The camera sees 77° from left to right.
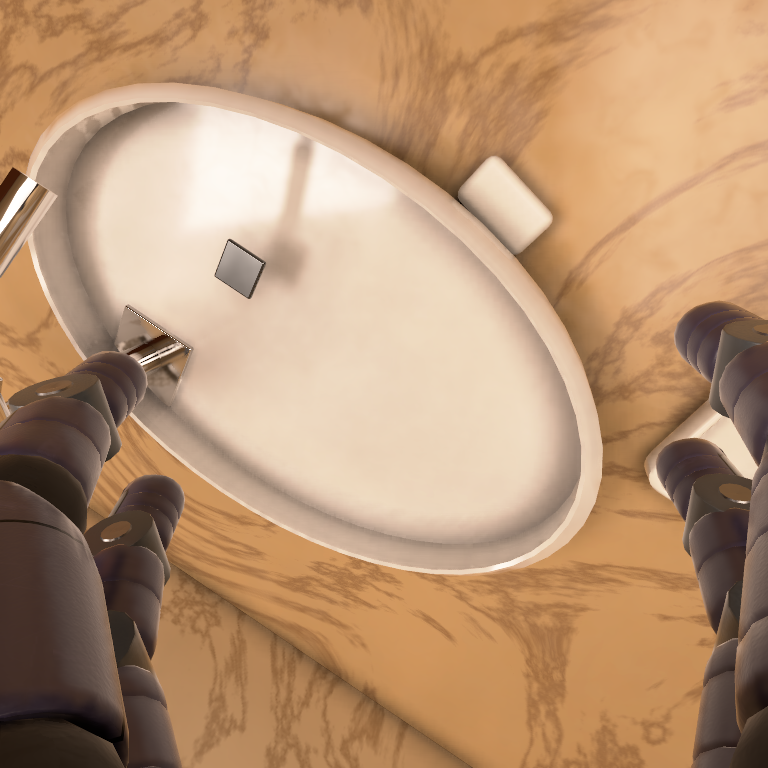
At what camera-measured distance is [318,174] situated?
0.432 meters

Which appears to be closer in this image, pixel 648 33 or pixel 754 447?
pixel 754 447

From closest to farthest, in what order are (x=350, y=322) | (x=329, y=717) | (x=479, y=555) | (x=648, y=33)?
(x=648, y=33)
(x=350, y=322)
(x=479, y=555)
(x=329, y=717)

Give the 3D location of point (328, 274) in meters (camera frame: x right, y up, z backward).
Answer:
(-0.053, 0.105, -0.465)

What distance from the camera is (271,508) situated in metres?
0.556

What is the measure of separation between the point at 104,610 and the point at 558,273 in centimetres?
42.7

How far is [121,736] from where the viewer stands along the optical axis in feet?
0.162

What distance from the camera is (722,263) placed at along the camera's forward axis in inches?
15.30

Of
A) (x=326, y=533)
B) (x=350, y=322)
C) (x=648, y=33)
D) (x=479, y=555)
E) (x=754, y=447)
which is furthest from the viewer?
(x=326, y=533)

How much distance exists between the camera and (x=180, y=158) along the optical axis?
1.513 feet

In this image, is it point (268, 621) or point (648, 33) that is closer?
point (648, 33)

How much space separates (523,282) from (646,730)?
59.3 cm

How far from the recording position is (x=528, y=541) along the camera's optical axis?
0.494 meters

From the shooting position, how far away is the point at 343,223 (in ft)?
1.452

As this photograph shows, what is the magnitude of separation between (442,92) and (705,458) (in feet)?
1.200

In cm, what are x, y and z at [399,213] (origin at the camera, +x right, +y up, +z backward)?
(1.4, 14.9, -42.6)

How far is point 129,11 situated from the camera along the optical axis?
439mm

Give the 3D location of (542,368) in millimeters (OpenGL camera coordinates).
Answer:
(145, 14, -444)

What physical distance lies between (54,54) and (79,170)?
0.351 ft

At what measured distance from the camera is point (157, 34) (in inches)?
17.32

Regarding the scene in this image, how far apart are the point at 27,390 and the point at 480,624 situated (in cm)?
60.8

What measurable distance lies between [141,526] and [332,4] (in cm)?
43.3
